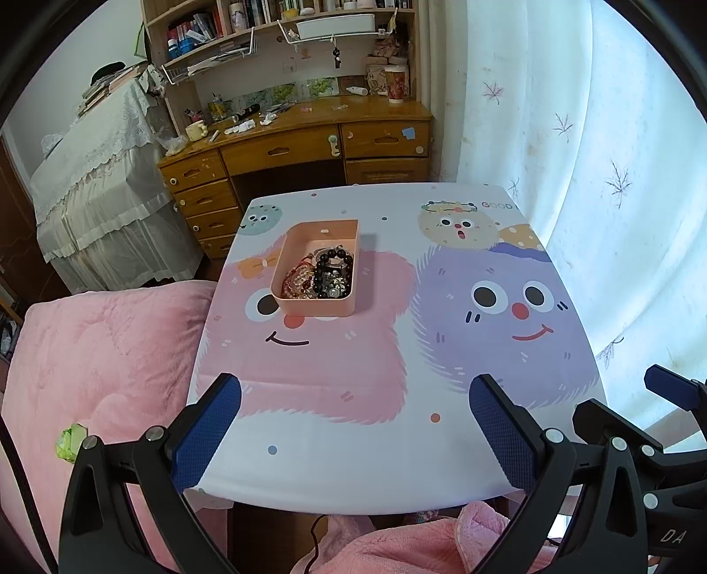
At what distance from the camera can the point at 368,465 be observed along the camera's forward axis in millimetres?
284

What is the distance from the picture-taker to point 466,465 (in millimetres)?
267

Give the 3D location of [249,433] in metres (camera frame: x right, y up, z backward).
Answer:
(-0.138, -0.181, -0.317)

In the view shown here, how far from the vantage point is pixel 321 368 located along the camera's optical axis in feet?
1.203

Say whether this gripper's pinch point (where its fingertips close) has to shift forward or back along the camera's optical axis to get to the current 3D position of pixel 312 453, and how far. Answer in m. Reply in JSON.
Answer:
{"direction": "forward", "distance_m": 0.168}

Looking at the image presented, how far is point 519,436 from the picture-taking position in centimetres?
6.6

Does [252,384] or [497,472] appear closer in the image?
[497,472]

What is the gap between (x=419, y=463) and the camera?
0.913 feet

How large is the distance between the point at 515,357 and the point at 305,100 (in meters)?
1.444

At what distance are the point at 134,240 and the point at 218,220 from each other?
20.85 inches

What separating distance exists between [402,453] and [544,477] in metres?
0.280

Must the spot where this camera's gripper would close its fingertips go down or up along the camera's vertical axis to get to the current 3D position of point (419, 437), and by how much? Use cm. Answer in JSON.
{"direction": "down", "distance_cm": 13.5}

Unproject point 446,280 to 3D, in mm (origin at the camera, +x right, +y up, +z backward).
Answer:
(157, 32, -433)

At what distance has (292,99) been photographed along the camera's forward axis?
114.2 cm

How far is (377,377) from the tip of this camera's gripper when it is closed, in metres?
0.233

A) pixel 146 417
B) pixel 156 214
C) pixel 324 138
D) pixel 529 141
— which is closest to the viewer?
pixel 529 141

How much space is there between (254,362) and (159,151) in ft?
4.098

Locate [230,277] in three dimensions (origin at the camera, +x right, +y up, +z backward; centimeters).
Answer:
(-23.5, 4.2, -48.8)

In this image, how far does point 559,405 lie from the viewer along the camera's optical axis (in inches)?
11.17

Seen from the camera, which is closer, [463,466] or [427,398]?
[463,466]

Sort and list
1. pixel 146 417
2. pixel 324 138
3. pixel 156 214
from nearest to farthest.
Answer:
pixel 146 417
pixel 324 138
pixel 156 214

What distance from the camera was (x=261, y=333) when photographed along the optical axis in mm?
409

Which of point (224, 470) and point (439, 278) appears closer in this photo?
point (224, 470)

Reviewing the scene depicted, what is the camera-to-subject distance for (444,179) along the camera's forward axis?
33.76 inches

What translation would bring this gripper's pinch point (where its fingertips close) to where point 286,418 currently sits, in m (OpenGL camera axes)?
(-0.087, -0.123, -0.197)

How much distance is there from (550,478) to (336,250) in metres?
0.446

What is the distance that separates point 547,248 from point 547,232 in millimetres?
33
